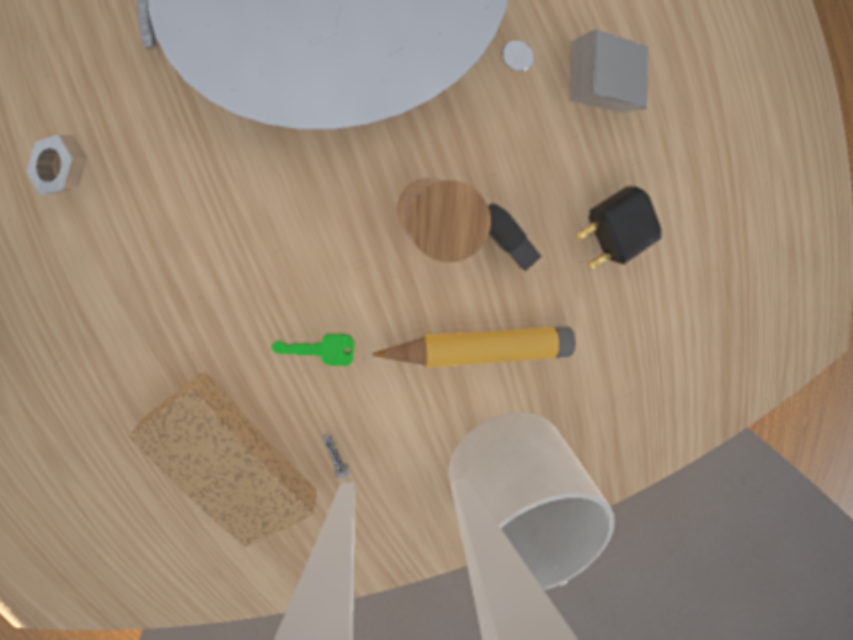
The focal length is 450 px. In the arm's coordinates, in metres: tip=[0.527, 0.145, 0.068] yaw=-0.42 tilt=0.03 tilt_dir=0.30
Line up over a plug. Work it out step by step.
Plug: pixel (512, 237)
Going straight down, the gripper lands at: (381, 335)
Error right in the image ≈ 0.067 m
Error up in the image ≈ 0.061 m
Image right, in the arm's axes = (cos(yaw), sin(yaw)) = (cos(-0.42), sin(-0.42)) = (0.913, -0.408)
Image up, in the arm's axes = (-sin(yaw), cos(yaw)) = (0.408, 0.913)
Move = error right * image right + error up * image up = 0.067 * (0.913, -0.408) + 0.061 * (0.408, 0.913) = (0.086, 0.028) m
Goal = tip + move = (0.527, 0.145) + (0.086, 0.028) = (0.613, 0.173) m
Length of the move = sqrt(0.086^2 + 0.028^2) = 0.090 m
Lined up already (within 0.02 m)? 0.090 >= 0.02, so no
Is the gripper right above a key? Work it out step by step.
Key: pixel (322, 349)
Going straight down, the gripper lands at: (381, 335)
Error right in the image ≈ -0.034 m
Error up in the image ≈ -0.007 m
Image right, in the arm's axes = (cos(yaw), sin(yaw)) = (cos(-0.42), sin(-0.42)) = (0.913, -0.408)
Image up, in the arm's axes = (-sin(yaw), cos(yaw)) = (0.408, 0.913)
Move = error right * image right + error up * image up = -0.034 * (0.913, -0.408) + (-0.007) * (0.408, 0.913) = (-0.034, 0.007) m
Goal = tip + move = (0.527, 0.145) + (-0.034, 0.007) = (0.493, 0.152) m
Length of the move = sqrt((-0.034)^2 + 0.007^2) = 0.035 m
Lined up (within 0.02 m)? 0.035 >= 0.02, so no
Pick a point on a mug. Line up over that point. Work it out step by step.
Mug: pixel (528, 477)
Going straight down, the gripper lands at: (381, 335)
Error right in the image ≈ 0.075 m
Error up in the image ≈ -0.058 m
Image right, in the arm's axes = (cos(yaw), sin(yaw)) = (cos(-0.42), sin(-0.42)) = (0.913, -0.408)
Image up, in the arm's axes = (-sin(yaw), cos(yaw)) = (0.408, 0.913)
Move = error right * image right + error up * image up = 0.075 * (0.913, -0.408) + (-0.058) * (0.408, 0.913) = (0.045, -0.084) m
Goal = tip + move = (0.527, 0.145) + (0.045, -0.084) = (0.572, 0.061) m
Length of the move = sqrt(0.045^2 + (-0.084)^2) = 0.095 m
Lined up already (within 0.02 m)? 0.095 >= 0.02, so no
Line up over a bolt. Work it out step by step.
Bolt: pixel (336, 457)
Going straight down, the gripper lands at: (381, 335)
Error right in the image ≈ -0.029 m
Error up in the image ≈ -0.080 m
Image right, in the arm's axes = (cos(yaw), sin(yaw)) = (cos(-0.42), sin(-0.42)) = (0.913, -0.408)
Image up, in the arm's axes = (-sin(yaw), cos(yaw)) = (0.408, 0.913)
Move = error right * image right + error up * image up = -0.029 * (0.913, -0.408) + (-0.080) * (0.408, 0.913) = (-0.059, -0.061) m
Goal = tip + move = (0.527, 0.145) + (-0.059, -0.061) = (0.468, 0.084) m
Length of the move = sqrt((-0.059)^2 + (-0.061)^2) = 0.085 m
Lined up already (within 0.02 m)? 0.085 >= 0.02, so no
